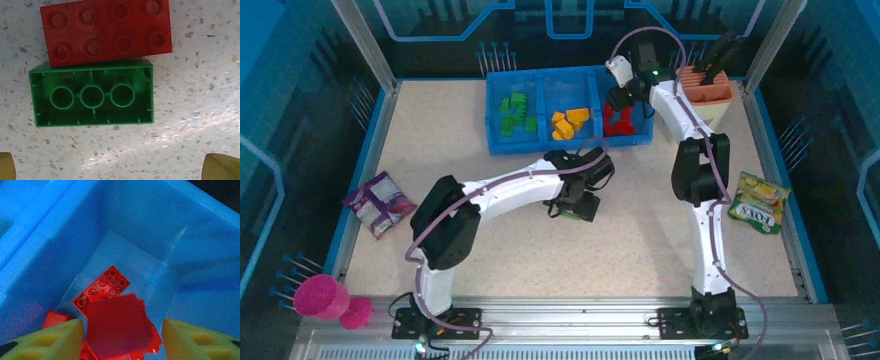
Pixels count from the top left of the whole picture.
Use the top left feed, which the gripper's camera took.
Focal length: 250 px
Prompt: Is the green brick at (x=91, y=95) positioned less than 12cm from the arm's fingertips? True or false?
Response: True

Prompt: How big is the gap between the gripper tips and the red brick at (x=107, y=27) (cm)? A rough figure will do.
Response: 7

